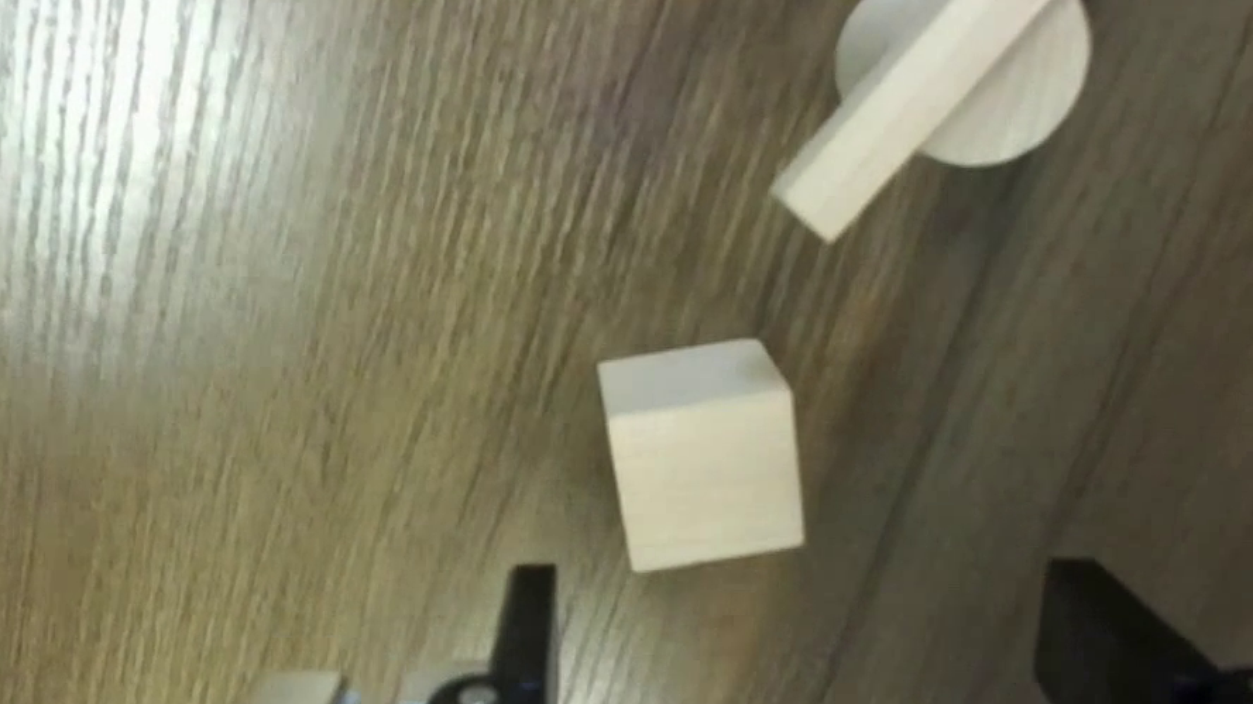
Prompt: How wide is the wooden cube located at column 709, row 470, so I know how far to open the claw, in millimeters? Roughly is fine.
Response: about 30 mm

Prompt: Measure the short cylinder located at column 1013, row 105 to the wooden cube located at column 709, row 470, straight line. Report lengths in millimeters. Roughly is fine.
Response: about 70 mm

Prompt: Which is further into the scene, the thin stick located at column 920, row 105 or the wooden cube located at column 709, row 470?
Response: the wooden cube

